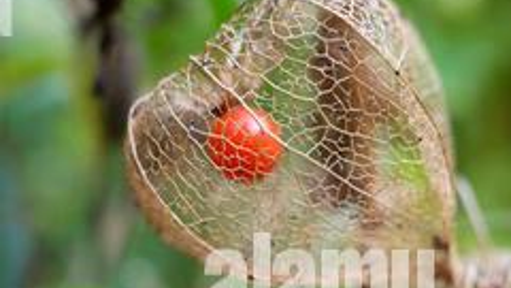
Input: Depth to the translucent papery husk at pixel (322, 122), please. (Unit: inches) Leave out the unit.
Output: 11.0
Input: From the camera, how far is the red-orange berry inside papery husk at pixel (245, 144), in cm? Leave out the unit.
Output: 27.2
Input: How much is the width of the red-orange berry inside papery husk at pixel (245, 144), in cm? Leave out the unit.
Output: 1.2
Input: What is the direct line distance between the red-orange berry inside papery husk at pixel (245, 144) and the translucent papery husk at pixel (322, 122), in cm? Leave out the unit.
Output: 1.4
